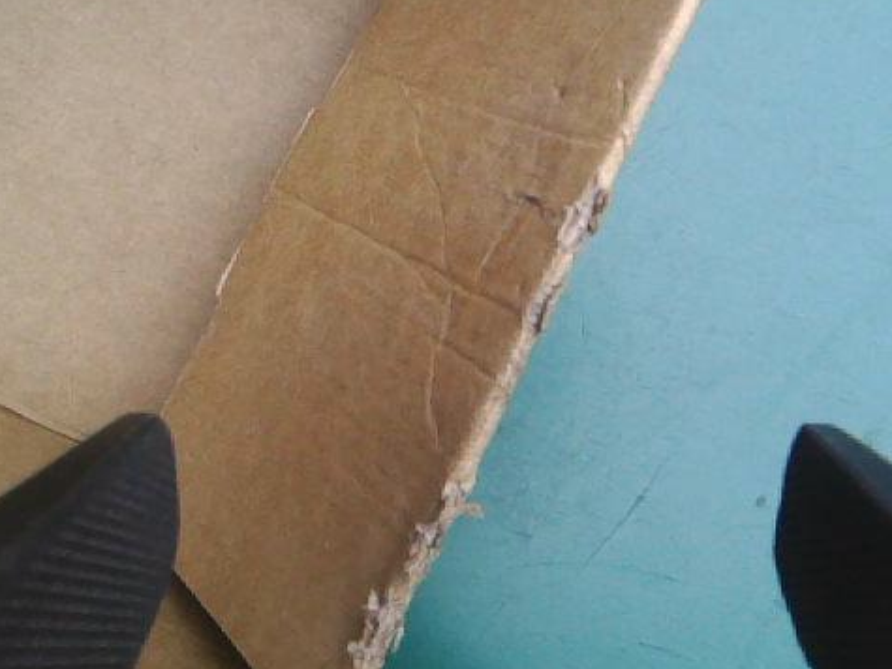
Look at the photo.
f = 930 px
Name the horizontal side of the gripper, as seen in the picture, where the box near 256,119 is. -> left
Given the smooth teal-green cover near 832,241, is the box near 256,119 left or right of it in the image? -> left
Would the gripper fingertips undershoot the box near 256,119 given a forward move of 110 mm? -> yes
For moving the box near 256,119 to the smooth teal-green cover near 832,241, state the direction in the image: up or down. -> down
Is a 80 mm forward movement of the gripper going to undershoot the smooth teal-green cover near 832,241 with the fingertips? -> yes
